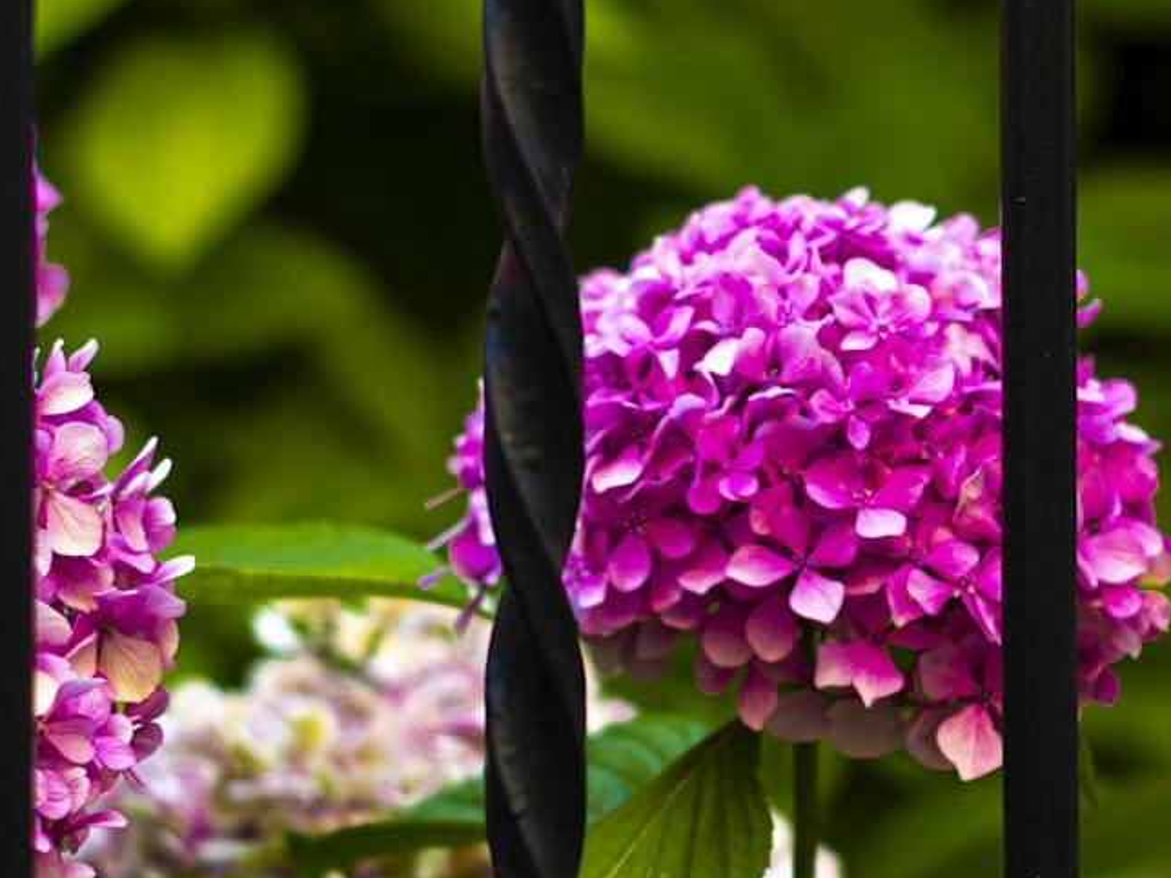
Any idea how wide the hydrangea floret at (829,479) is? Tell me briefly. Something like 144 mm.
